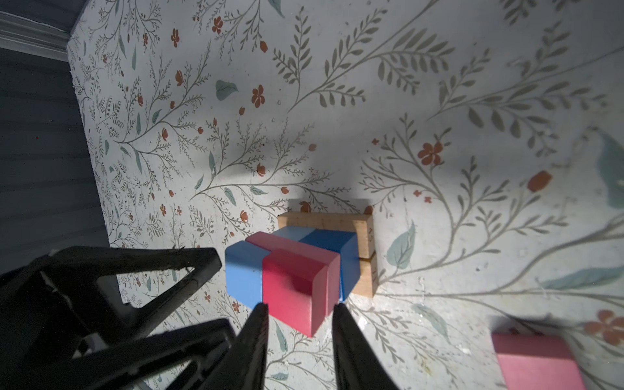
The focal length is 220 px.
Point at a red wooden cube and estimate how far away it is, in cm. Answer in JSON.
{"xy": [293, 275], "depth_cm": 10.2}
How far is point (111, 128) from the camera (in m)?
0.386
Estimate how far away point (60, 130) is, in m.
0.491
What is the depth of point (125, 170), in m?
0.378
